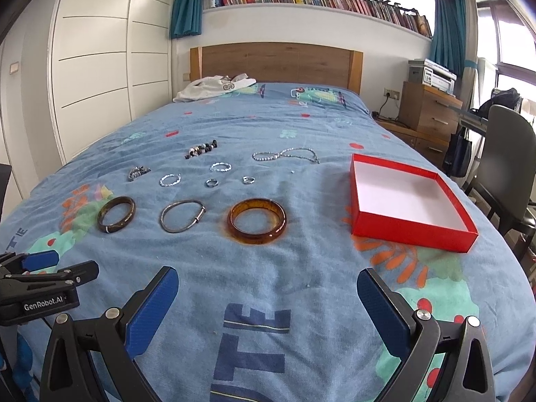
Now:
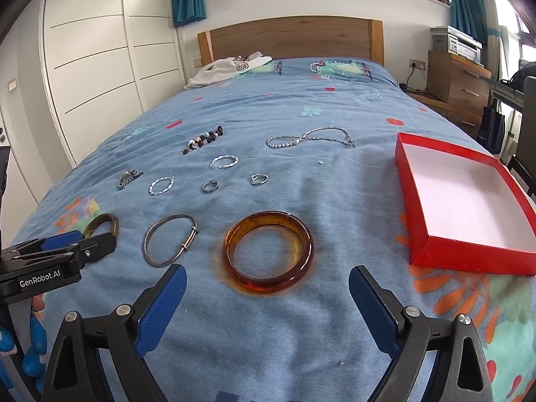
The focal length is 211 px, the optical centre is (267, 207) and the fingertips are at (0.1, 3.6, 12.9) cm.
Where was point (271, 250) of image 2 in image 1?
[259, 221]
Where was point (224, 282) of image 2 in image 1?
[229, 238]
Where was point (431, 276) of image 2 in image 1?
[367, 242]
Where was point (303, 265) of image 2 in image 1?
[279, 229]
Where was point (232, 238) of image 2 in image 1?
[232, 214]
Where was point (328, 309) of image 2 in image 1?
[297, 252]
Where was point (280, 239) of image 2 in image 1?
[264, 215]
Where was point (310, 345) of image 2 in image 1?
[287, 273]
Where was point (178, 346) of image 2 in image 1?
[197, 278]
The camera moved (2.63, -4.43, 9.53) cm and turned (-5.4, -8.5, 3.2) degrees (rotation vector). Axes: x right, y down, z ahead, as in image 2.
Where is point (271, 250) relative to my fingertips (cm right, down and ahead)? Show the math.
In image 1: (259, 221)
Lens distortion: small
Corrected for the turn = (259, 221) rotated by (5.4, 8.5, -3.2) degrees = (291, 201)
Parallax in y = 201 - 250 = -49 px
Pixels from centre = 201 - 207 = -6 px
Depth = (focal length * move down - pixels from centre * move ahead) / parallax = (211 * (-4.43) - (-6) * 9.53) / (-49) = (-934.73 - (-57.18)) / (-49) = -877.55 / (-49) = 17.9 cm
Right of the camera = (x - centre x) * depth / focal length = (271 - 267) * 17.9 / 211 = 0.3 cm
Down from the camera = (y - centre y) * depth / focal length = (250 - 207) * 17.9 / 211 = 3.6 cm
Offset = (right, down, depth) - fingertips = (0.3, 3.6, 17.9) - (0.1, 3.6, 12.9) = (0.2, 0.0, 5.0) cm
Is that point where the fingertips would close? no
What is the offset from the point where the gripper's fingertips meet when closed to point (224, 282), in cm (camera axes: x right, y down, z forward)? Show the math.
In image 1: (229, 238)
Lens distortion: small
Corrected for the turn = (229, 238) rotated by (5.4, 8.5, -3.2) degrees = (262, 219)
Parallax in y = 219 - 282 = -63 px
Pixels from centre = 219 - 207 = 12 px
Depth = (focal length * move down - pixels from centre * move ahead) / parallax = (211 * (-4.43) - 12 * 9.53) / (-63) = (-934.73 - 114.36) / (-63) = -1049.09 / (-63) = 16.7 cm
Right of the camera ~ -3.6 cm
Down from the camera ~ 6.3 cm
Offset = (right, down, depth) - fingertips = (-3.6, 6.3, 16.7) - (0.1, 3.6, 12.9) = (-3.7, 2.7, 3.8) cm
Is that point where the fingertips would close? no
